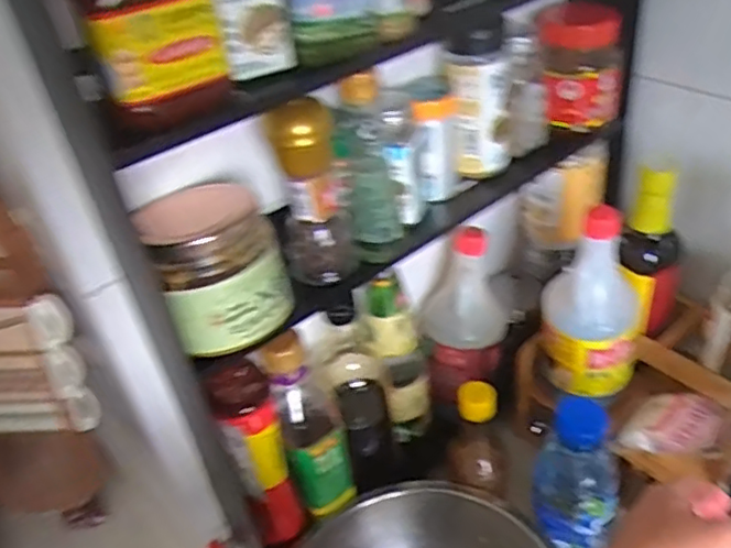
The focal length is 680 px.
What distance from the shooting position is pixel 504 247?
2.547 feet

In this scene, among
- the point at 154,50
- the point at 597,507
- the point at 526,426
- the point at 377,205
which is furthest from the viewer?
the point at 526,426

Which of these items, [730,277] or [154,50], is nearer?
[154,50]

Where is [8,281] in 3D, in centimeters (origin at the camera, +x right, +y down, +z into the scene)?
(-25.8, 0.5, 51.0)

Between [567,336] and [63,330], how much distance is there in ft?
1.387

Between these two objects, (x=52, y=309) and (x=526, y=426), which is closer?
(x=52, y=309)

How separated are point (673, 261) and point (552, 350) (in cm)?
15.3

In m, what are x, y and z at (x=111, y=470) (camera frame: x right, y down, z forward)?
(-0.277, 0.215, 0.764)

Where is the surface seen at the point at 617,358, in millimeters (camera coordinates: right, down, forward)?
(237, 80, 631)

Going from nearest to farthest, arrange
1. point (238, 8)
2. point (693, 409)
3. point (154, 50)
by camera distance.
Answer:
point (154, 50) → point (238, 8) → point (693, 409)

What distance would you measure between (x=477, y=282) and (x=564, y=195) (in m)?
0.131

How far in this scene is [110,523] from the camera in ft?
2.465

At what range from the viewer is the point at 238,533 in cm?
67.3

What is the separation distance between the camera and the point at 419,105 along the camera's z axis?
1.816ft

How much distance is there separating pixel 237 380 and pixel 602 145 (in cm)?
41.9

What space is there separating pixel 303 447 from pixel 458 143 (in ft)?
0.952

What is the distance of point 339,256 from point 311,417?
0.140 metres

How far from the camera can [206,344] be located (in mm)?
450

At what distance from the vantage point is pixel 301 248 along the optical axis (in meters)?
0.516

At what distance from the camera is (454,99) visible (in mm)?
568

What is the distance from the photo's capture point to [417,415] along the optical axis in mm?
686

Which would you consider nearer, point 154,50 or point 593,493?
point 154,50

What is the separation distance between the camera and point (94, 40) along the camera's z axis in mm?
377
